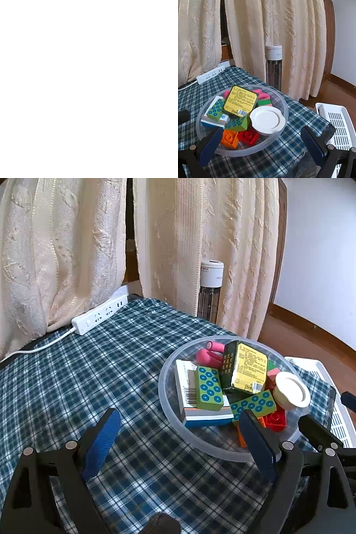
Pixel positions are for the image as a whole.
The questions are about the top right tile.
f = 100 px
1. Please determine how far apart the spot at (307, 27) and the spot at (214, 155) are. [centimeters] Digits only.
115
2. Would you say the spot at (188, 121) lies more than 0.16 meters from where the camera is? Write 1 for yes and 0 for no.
1
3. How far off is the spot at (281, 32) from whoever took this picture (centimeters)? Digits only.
73
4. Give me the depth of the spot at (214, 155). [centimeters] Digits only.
14
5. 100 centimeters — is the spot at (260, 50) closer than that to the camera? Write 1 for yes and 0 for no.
1
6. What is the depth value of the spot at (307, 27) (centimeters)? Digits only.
79
